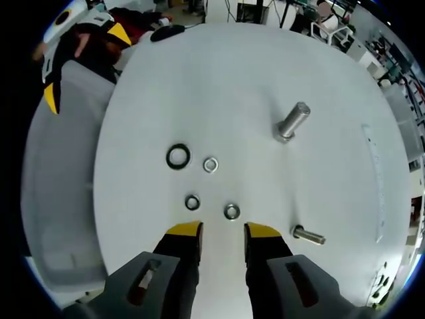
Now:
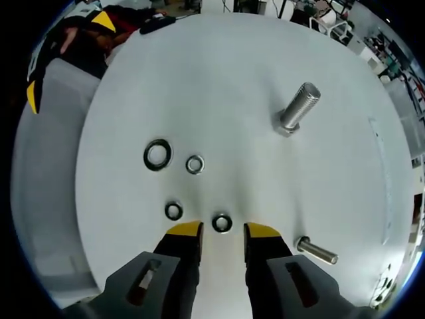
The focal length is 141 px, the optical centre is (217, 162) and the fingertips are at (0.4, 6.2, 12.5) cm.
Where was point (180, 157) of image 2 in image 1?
[198, 158]
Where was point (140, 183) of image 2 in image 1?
[161, 180]
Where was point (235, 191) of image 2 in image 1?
[242, 188]
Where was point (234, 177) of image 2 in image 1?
[241, 176]
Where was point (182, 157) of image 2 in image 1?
[200, 158]
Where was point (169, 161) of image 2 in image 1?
[189, 161]
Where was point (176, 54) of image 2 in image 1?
[188, 65]
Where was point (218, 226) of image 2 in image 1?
[229, 214]
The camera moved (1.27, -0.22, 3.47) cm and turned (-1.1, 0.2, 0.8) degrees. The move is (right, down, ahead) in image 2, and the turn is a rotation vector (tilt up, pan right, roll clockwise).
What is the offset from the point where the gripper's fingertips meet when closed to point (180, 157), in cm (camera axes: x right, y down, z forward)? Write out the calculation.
In image 1: (198, 158)
Lens distortion: too large to triangulate
Depth ~ 14.0 cm
Right of the camera = (x - centre x) * depth / focal length = (180 - 217) * 14.0 / 141 = -3.7 cm
Down from the camera = (y - centre y) * depth / focal length = (157 - 162) * 14.0 / 141 = -0.5 cm
From the fingertips = (right, down, depth) - fingertips = (-3.7, -0.5, 14.0) - (0.4, 6.2, 12.5) = (-4.1, -6.7, 1.5) cm
Between the fingers? no
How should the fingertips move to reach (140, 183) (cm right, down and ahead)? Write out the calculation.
In image 1: (161, 180)
Lens distortion: too large to triangulate
Depth ~ 13.3 cm
Right of the camera ~ -8.2 cm
Down from the camera ~ 2.2 cm
From the fingertips = (right, down, depth) - fingertips = (-8.2, 2.2, 13.3) - (0.4, 6.2, 12.5) = (-8.6, -4.0, 0.8) cm
Between the fingers? no
